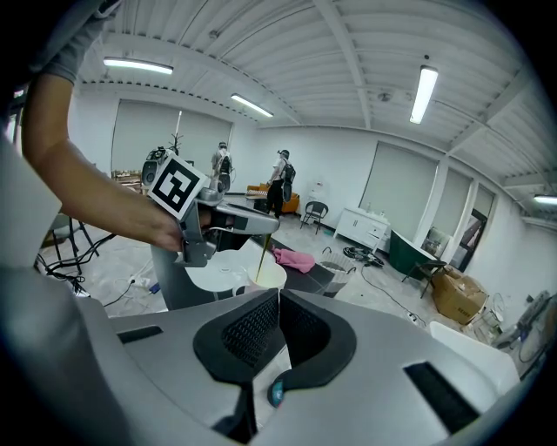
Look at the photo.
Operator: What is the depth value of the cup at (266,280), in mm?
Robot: About 252 millimeters from the camera.
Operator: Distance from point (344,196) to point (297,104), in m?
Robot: Around 2.588 meters.
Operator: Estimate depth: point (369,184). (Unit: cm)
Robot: Roughly 279.1 centimeters.
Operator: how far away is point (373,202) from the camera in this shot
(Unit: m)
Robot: Roughly 2.806 meters from the viewpoint.
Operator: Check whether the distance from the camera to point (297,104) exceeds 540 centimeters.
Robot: No
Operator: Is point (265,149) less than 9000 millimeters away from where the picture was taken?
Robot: Yes
